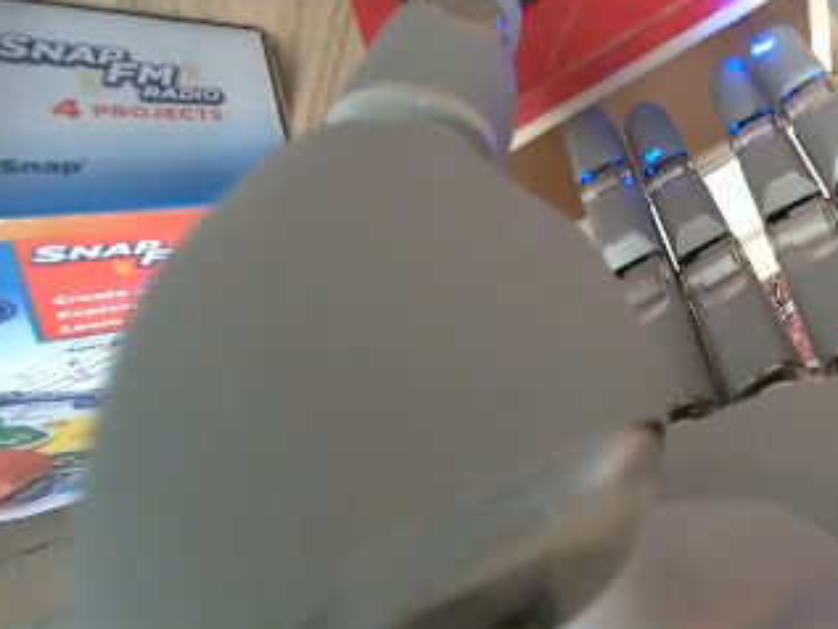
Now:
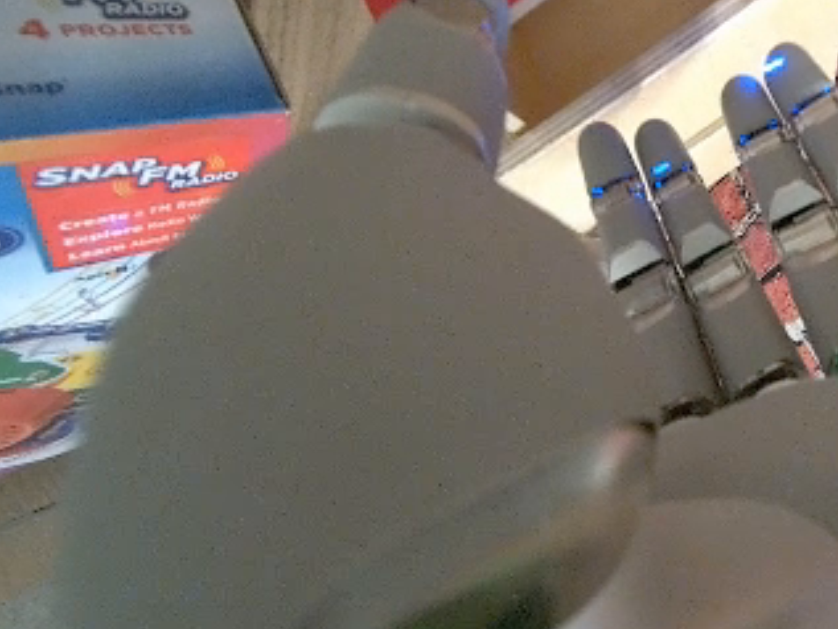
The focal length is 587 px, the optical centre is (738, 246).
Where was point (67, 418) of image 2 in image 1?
[48, 480]
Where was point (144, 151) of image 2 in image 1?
[148, 234]
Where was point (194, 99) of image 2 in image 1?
[210, 184]
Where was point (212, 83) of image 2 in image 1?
[232, 169]
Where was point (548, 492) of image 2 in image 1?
on the gripper
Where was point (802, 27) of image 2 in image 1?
out of view
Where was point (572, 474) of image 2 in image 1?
on the gripper
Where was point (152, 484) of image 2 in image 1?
on the gripper
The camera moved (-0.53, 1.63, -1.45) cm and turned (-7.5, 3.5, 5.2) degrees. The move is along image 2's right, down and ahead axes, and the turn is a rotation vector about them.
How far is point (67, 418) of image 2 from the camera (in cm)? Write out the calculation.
Match in image 1: (48, 480)
Lens distortion: small, but non-square pixels can throw off triangulation
Depth ≈ 24.8 cm
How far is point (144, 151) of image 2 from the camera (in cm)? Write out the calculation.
Match in image 1: (148, 234)
Lens distortion: small
Without the rotation = (148, 234) rotated by (7.5, -3.5, -5.2) degrees = (65, 213)
Parallax in x = 65 - 144 = -79 px
Pixels from centre = 65 - 738 = -673 px
Depth = (focal length · move right - pixels from centre · move ahead) / parallax = (587 · (-0.53) - (-673) · (-1.45)) / (-79) = (-311.11 - 975.85) / (-79) = -1286.96 / (-79) = 16.3 cm
